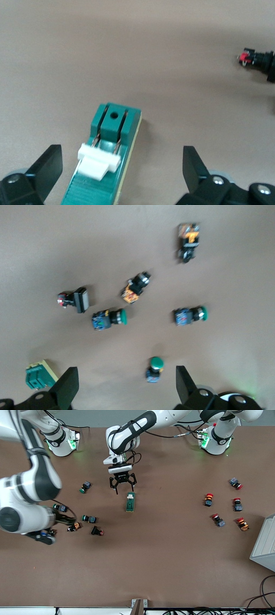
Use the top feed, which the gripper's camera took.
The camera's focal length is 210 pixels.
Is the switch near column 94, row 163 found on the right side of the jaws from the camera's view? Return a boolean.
False

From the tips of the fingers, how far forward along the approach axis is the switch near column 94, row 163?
17mm.

